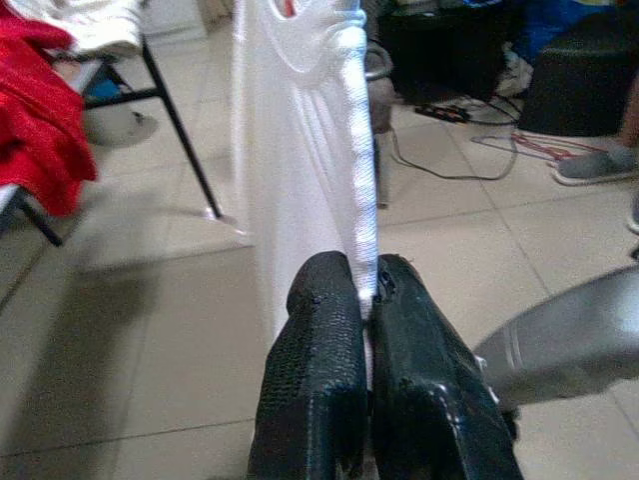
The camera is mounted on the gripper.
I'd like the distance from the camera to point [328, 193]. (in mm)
98 millimeters
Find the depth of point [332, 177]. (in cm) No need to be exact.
9 centimeters
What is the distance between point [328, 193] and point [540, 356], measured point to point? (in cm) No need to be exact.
41 centimeters
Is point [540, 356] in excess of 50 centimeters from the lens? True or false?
false
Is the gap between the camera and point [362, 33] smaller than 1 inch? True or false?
false
